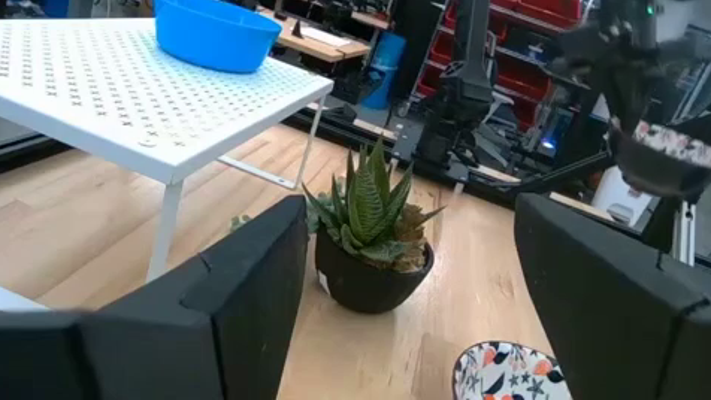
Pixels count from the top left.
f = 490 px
Question: Suppose the blue bowl near column 212, row 33 gets bumped leftward in the photo. Does that move it toward the centre?
[A] yes
[B] no
Answer: B

Question: To set a sponge in the same half of the image as the blue bowl near column 212, row 33, should the robot put it in the left or right half?
[A] right
[B] left
Answer: B

